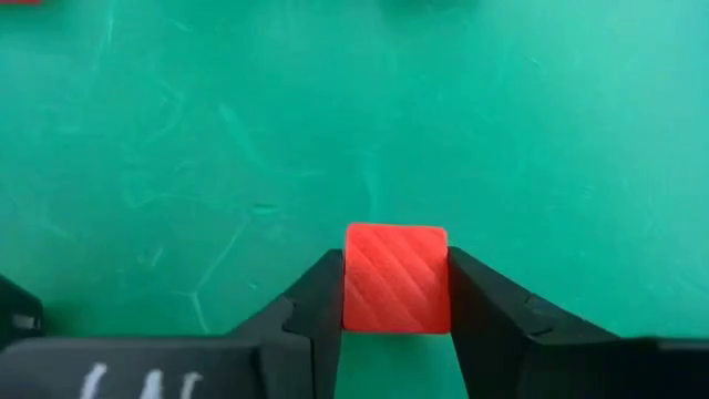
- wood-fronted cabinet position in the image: Not visible
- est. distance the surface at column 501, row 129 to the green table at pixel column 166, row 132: 5 inches
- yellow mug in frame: 0
